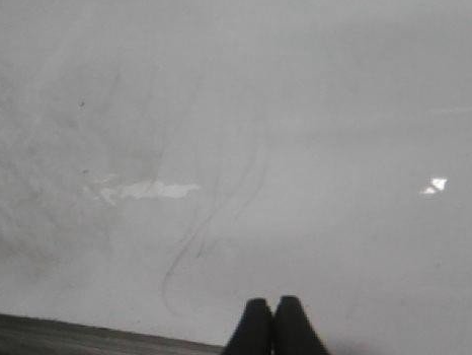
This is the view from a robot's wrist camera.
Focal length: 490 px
In the left-right direction, how far is the rail at [50, 336] from the fingers? -> 103 mm left.
How far apart sideways are the gripper tips and the board at [352, 118], and in what direction? -> 27 mm right.
How far ahead, along the approach direction, is the rail at [50, 336] from the gripper fingers? -> 97 mm.
How far is the board at [352, 118] beyond where the jaws currently end, along the gripper axis? -> 71 mm.
